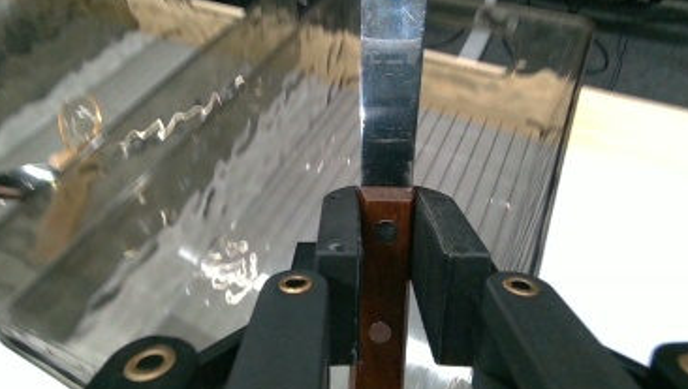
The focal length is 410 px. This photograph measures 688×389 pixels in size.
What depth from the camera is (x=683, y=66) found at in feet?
4.285

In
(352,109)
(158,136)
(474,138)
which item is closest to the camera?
(158,136)

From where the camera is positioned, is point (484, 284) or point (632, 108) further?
point (632, 108)

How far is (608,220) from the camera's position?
0.234 metres

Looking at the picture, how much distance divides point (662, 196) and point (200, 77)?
280mm

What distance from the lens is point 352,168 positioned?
0.865ft

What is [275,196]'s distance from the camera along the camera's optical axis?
0.254 m

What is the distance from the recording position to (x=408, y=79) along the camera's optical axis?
8.6 centimetres

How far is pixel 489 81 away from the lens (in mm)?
270

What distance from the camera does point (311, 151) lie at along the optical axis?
27.5cm

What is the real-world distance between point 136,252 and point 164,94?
8.3cm

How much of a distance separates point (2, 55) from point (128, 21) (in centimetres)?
10.6

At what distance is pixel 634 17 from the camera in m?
1.476

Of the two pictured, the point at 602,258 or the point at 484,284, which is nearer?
the point at 484,284

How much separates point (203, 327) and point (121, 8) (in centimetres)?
30.1

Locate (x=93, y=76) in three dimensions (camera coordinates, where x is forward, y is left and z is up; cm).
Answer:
(32.9, 20.4, 9.6)

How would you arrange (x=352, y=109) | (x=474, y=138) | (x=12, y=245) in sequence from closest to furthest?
(x=12, y=245) → (x=474, y=138) → (x=352, y=109)

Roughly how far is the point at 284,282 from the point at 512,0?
1767 millimetres

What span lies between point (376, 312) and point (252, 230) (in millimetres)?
160

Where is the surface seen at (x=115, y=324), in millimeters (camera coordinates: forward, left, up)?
(183, 103, -58)

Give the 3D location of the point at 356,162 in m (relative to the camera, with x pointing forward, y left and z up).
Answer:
(0.267, -0.008, 0.021)

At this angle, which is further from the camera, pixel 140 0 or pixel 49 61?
pixel 140 0

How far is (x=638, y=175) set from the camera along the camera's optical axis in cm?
25.2
